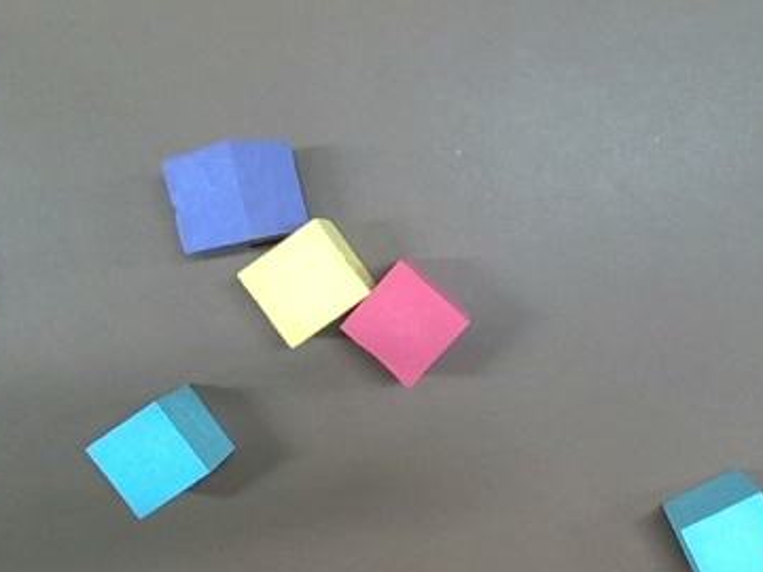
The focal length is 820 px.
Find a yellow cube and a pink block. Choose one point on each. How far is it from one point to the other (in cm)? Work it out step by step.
Yellow cube: pixel (308, 280), depth ≈ 52.0 cm
Pink block: pixel (407, 323), depth ≈ 53.0 cm
Offset in the image plane ≈ 6.7 cm
Depth offset = 53.0 − 52.0 = 1.0 cm
Distance = √(offset in the image plane² + depth offset²) = √(6.7² + 1.0²) = 6.8 cm
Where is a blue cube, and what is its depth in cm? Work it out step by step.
Pixel: (234, 189)
Edges: (175, 207), (296, 178)
Span in the image = √((296 − 175)² + (207 − 178)²) = 124 px
Real span ≈ 7.9 cm
Depth = focal length × real span ÷ span in the image = 820 × 7.9 ÷ 124 = 52.2 cm
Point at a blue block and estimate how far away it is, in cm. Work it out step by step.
Pixel: (168, 445)
Edges: (113, 484), (211, 417)
Span in the image = √((211 − 113)² + (484 − 417)²) = 119 px
Real span ≈ 7.6 cm
Depth = focal length × real span ÷ span in the image = 820 × 7.6 ÷ 119 = 52.4 cm
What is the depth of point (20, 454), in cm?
59.0
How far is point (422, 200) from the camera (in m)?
0.569
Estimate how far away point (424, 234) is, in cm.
57.3
